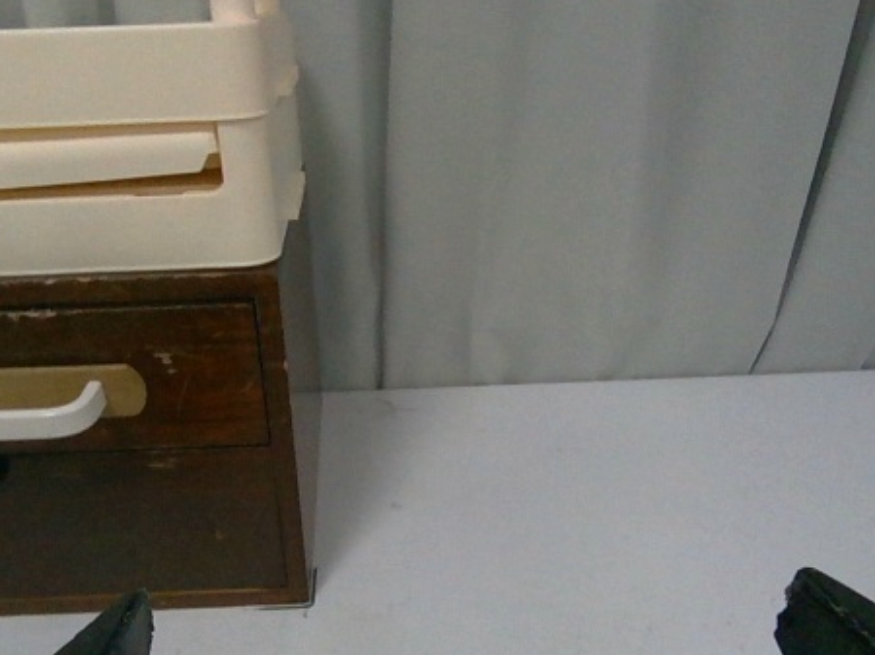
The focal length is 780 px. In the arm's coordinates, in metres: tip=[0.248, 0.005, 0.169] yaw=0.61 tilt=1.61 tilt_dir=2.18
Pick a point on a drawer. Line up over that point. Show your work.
Drawer: pixel (207, 364)
Spot straight below the gripper: below the picture
Offset right in the picture ≈ -0.093 m
Offset up in the picture ≈ 0.271 m
Picture right, in the arm's axes = (cos(yaw), sin(yaw)) = (cos(0.61), sin(0.61)) = (0.820, 0.573)
Picture up, in the arm's axes = (-sin(yaw), cos(yaw)) = (-0.573, 0.820)
Move = offset right × picture right + offset up × picture up = -0.093 × (0.820, 0.573) + 0.271 × (-0.573, 0.820) = (-0.232, 0.169) m
Target = tip + move = (0.248, 0.005) + (-0.232, 0.169) = (0.016, 0.174) m
Distance to move = √((-0.232)² + 0.169²) = 0.287 m
Lined up already (within 0.02 m)? 0.287 ≥ 0.02, so no
